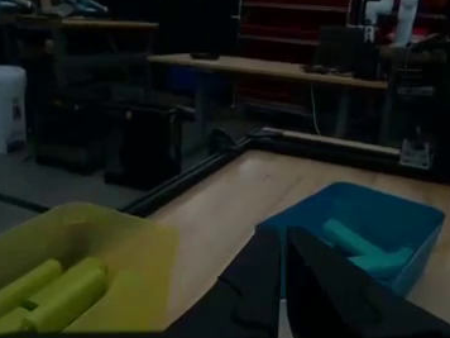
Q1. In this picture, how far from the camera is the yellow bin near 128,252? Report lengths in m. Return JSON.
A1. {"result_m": 0.38}

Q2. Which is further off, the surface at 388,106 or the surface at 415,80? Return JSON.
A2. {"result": "surface at 388,106"}

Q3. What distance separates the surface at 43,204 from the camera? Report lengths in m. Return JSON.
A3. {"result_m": 2.46}

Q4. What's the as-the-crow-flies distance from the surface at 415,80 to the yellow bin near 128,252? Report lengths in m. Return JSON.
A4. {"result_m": 0.44}

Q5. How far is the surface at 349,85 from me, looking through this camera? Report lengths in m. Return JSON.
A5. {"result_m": 2.66}

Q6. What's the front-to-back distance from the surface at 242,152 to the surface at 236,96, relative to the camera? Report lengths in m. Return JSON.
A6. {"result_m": 3.35}

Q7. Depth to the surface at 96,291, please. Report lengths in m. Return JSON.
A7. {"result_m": 0.36}

